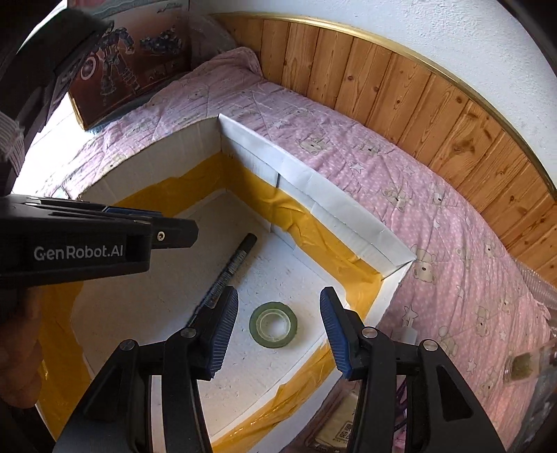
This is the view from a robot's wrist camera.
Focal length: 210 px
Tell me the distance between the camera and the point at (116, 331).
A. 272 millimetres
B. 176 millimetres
B
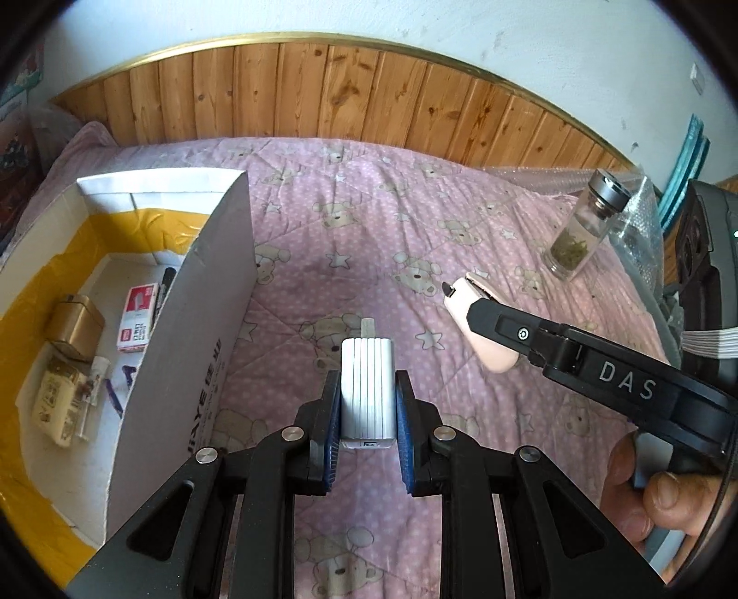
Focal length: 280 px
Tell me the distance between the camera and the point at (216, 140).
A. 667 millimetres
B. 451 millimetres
B
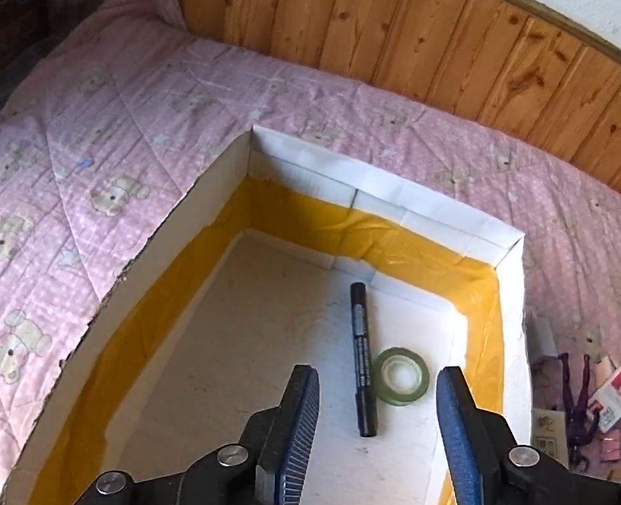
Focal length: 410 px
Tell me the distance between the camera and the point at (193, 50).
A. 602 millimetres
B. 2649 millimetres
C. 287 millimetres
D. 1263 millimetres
A
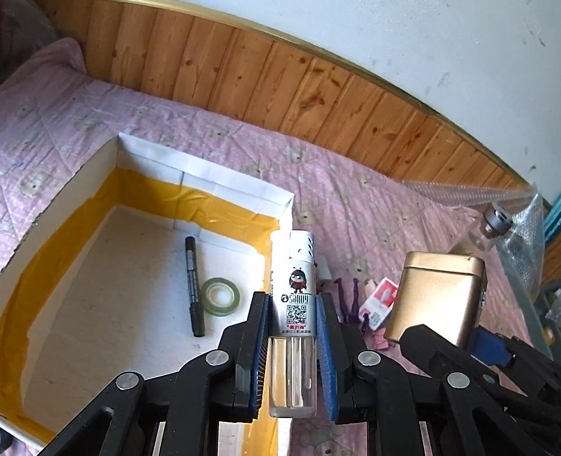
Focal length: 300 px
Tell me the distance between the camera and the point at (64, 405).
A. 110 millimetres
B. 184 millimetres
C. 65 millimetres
B
